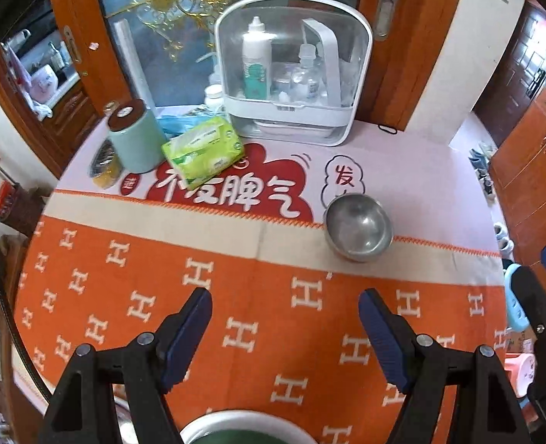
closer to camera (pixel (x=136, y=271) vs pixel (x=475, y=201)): pixel (x=136, y=271)
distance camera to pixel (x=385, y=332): 0.079 m
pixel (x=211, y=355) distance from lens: 0.299 m
